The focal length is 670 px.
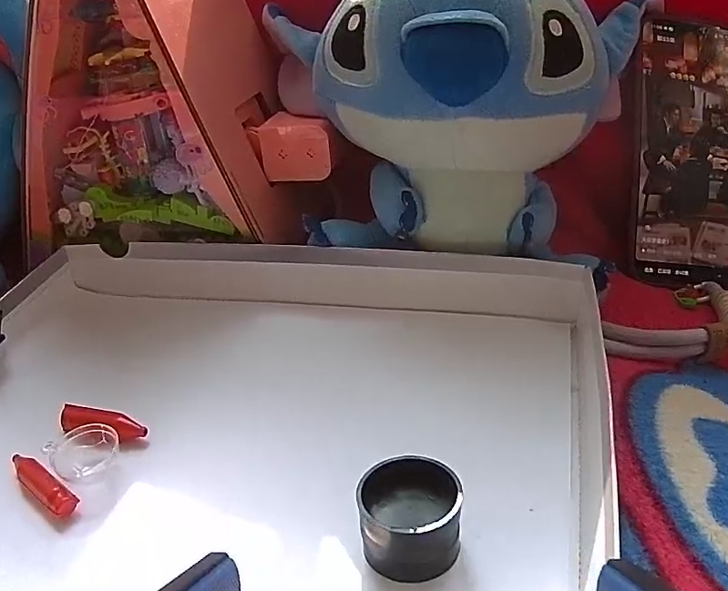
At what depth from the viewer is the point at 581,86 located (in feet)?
1.005

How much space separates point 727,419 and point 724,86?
21.1 cm

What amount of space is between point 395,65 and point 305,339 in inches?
5.45

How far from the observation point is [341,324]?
343 millimetres

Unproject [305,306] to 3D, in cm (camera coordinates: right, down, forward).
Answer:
(-3.1, 0.5, 35.8)

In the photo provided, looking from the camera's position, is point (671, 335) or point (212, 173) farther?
point (212, 173)

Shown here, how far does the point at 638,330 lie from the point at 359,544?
0.175 metres

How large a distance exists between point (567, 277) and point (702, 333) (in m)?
0.072

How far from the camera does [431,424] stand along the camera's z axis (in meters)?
0.276

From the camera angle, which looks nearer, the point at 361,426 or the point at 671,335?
the point at 361,426

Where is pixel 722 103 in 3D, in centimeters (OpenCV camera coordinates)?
(20.9, -12.3, 35.6)

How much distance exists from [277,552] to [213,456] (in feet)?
0.189

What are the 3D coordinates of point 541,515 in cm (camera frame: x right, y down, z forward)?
(6.4, 7.9, 23.0)

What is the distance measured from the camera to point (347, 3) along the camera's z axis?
31.9 cm

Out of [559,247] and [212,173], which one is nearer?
[212,173]

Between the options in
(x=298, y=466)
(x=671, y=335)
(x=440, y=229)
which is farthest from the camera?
(x=440, y=229)

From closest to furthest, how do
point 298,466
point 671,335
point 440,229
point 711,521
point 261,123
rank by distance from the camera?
point 711,521
point 298,466
point 671,335
point 440,229
point 261,123

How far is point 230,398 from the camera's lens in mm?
298

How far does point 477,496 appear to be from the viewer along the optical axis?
0.242 meters

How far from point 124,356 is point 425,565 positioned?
0.197m

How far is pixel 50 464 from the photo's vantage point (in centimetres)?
26.5

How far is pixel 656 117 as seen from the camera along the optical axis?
36.5 centimetres

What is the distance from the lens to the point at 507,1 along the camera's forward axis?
0.283 meters
